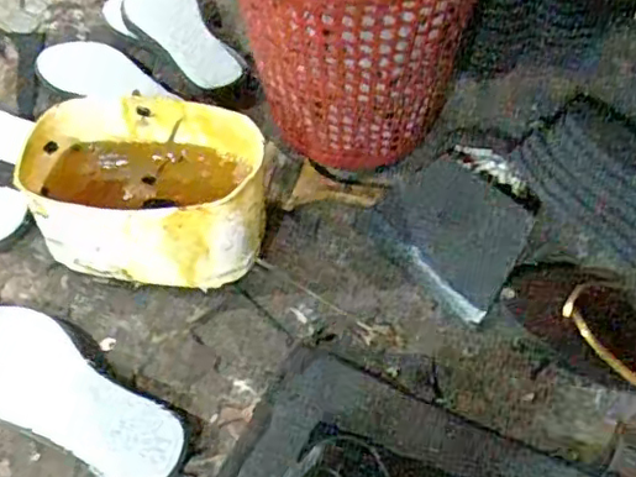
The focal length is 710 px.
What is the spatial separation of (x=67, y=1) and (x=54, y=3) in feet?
0.053

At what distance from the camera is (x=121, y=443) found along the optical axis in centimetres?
55.7

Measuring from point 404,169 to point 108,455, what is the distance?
395 millimetres

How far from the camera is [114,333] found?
62.8 cm

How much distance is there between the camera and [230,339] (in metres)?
0.627

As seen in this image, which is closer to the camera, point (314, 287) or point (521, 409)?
point (521, 409)

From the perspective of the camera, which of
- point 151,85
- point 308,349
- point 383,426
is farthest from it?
point 151,85

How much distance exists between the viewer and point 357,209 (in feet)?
2.288

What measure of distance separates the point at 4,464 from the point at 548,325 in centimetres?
46.7

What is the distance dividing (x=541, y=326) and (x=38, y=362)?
428 mm

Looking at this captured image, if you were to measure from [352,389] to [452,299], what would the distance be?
13.2cm

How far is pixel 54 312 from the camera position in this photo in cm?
64.0

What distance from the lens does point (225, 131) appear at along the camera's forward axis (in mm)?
620

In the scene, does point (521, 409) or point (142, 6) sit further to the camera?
point (142, 6)

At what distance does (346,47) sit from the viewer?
57.8 cm

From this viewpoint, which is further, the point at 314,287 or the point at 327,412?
the point at 314,287

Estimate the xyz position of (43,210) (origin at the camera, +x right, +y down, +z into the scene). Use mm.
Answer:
(-222, -23, 569)

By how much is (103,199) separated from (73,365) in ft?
0.462

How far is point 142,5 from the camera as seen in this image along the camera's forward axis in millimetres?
820

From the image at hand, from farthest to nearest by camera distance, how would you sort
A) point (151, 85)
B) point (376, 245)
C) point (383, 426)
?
point (151, 85), point (376, 245), point (383, 426)

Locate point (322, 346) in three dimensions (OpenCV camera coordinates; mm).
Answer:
(4, 92, 615)

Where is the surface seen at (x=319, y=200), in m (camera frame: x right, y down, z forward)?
(0.001, -0.038, 0.705)

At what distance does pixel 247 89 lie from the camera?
0.783 metres
